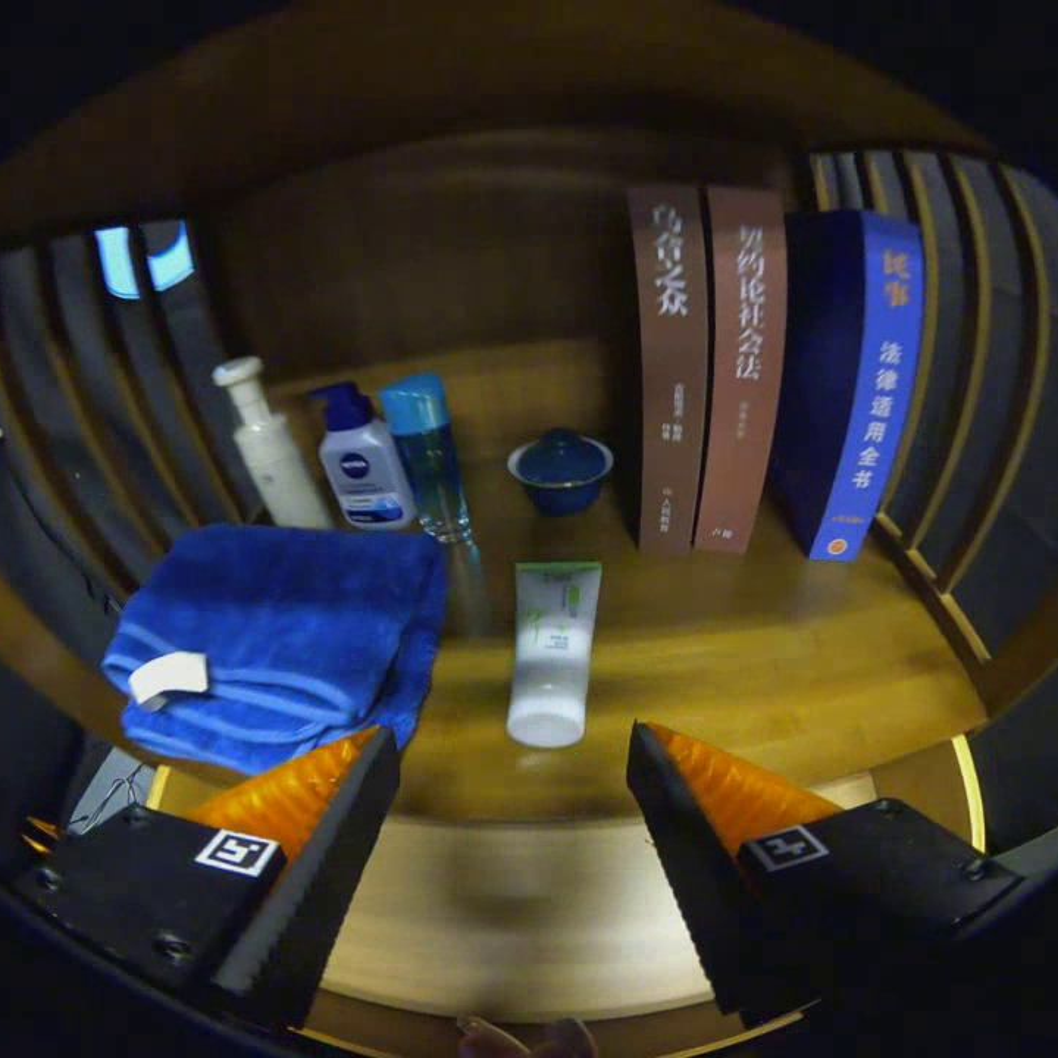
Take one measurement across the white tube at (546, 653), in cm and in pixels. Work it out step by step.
Physical size ≈ 3.6 cm
Opposite edges: (514, 652), (591, 656)
Size in the image = √((591 - 514)² + (656 - 652)²) = 77 px
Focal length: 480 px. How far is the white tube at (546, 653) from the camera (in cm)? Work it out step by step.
Depth = focal length × physical size / size in the image = 480 × 3.6 / 77 = 22.4 cm
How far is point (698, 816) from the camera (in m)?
0.084
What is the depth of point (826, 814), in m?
0.071
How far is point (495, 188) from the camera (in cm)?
26.9
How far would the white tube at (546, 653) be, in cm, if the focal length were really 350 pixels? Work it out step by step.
Depth = focal length × physical size / size in the image = 350 × 3.6 / 77 = 16.4 cm
